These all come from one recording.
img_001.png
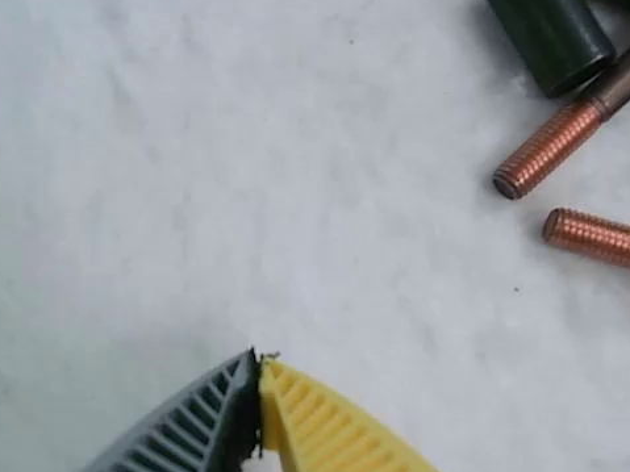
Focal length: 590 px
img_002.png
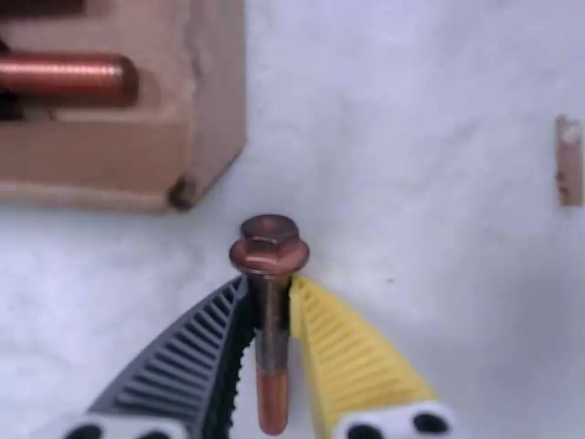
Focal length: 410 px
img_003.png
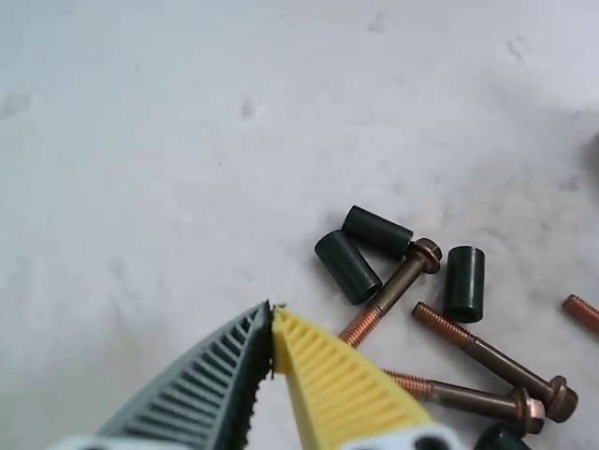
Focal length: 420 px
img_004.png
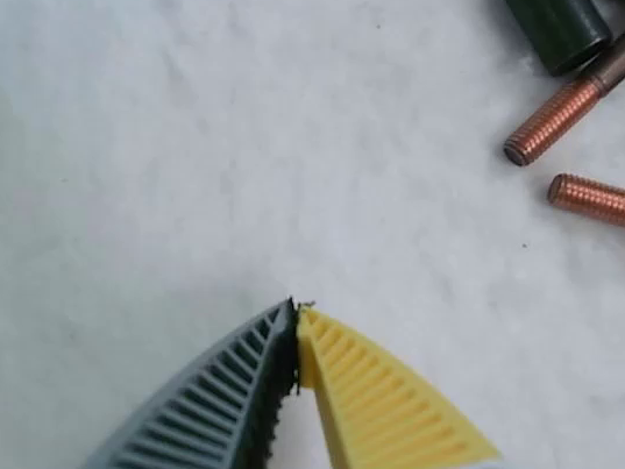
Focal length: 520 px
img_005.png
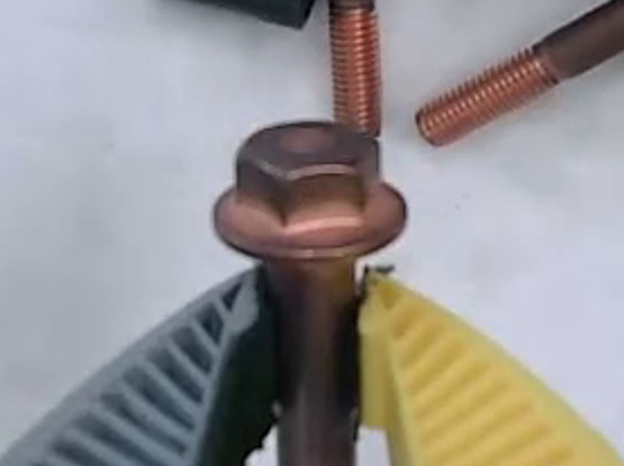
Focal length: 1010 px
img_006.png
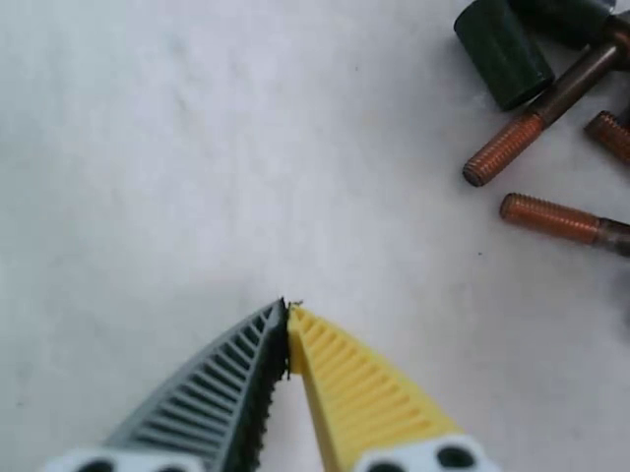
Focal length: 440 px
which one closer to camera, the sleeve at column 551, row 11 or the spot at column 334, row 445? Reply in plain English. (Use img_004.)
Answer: The nearer one is the spot at column 334, row 445.
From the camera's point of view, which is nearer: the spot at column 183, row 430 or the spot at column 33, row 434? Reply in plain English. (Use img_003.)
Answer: The spot at column 183, row 430 is closest.
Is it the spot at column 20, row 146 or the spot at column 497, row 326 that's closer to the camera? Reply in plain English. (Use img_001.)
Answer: The spot at column 497, row 326 sits closer.
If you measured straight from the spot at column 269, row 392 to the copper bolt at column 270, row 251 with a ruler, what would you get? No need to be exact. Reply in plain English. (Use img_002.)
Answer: That's roughly 51 mm.
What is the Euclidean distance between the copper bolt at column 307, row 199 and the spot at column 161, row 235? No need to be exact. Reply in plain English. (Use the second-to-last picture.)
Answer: roughly 122 mm
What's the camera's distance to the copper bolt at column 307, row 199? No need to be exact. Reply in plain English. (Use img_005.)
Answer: Estimated at 117 mm.
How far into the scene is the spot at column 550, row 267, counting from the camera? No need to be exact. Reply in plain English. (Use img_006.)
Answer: It's about 154 mm away.
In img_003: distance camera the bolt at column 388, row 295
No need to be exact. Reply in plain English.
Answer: It's 205 mm away.
